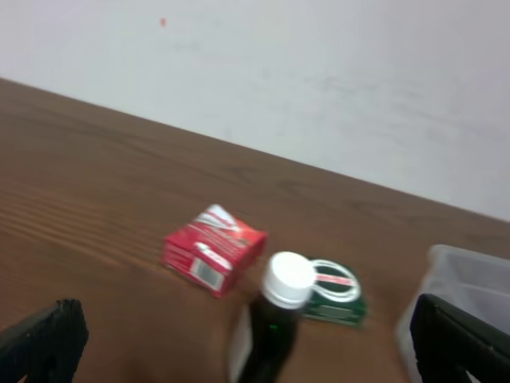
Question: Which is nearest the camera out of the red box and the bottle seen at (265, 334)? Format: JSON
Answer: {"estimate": "bottle"}

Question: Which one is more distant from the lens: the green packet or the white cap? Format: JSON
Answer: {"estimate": "green packet"}

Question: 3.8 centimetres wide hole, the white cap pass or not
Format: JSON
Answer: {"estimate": true}

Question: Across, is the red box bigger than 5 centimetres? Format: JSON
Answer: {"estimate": true}

